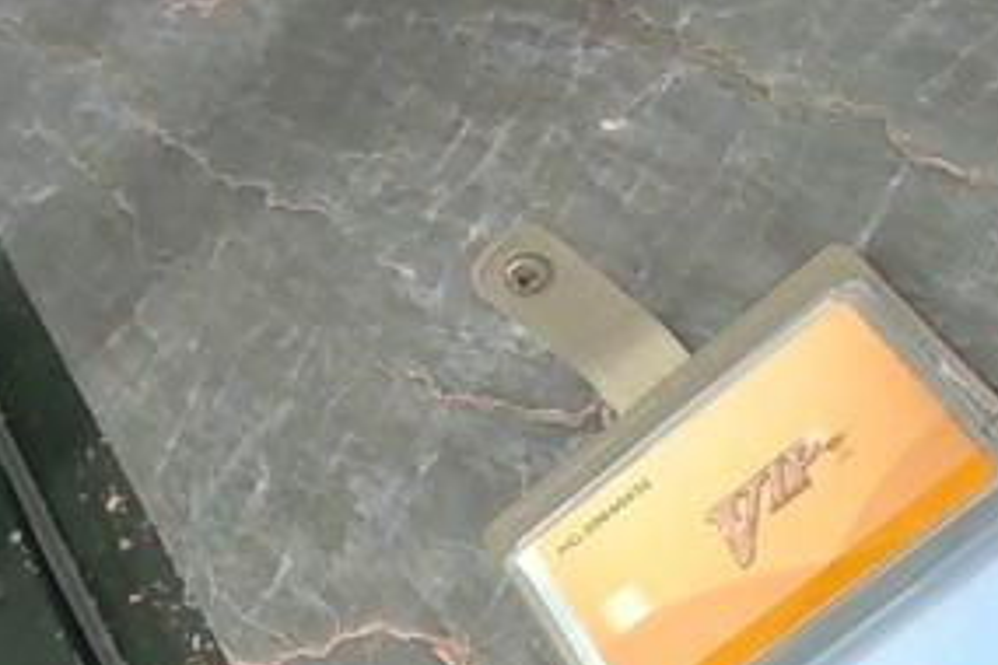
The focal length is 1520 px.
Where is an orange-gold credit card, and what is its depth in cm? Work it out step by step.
Position in the image: (803, 477)
Edge pixels: (589, 635), (925, 383)
Size in pixels = √((925 - 589)² + (635 - 383)²) = 420 px
Real size ≈ 8.6 cm
Depth = focal length × real size / size in pixels = 1520 × 8.6 / 420 = 31.1 cm
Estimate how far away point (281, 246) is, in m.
0.425
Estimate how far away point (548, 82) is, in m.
0.399
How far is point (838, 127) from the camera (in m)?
0.348
